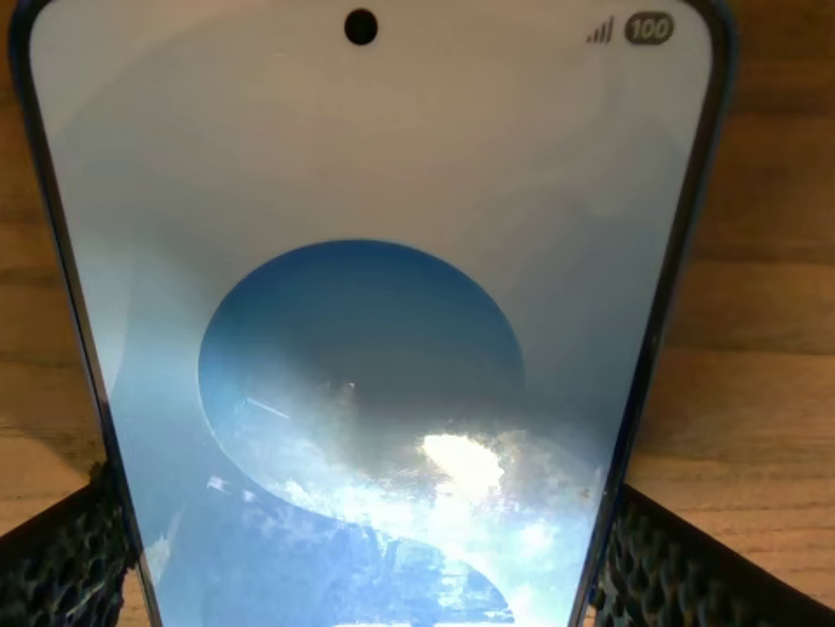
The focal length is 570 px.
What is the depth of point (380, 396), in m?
0.078
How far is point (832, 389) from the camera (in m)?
0.083
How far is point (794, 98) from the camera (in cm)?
6.5
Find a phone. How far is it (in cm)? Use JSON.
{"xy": [371, 188], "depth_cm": 6.6}
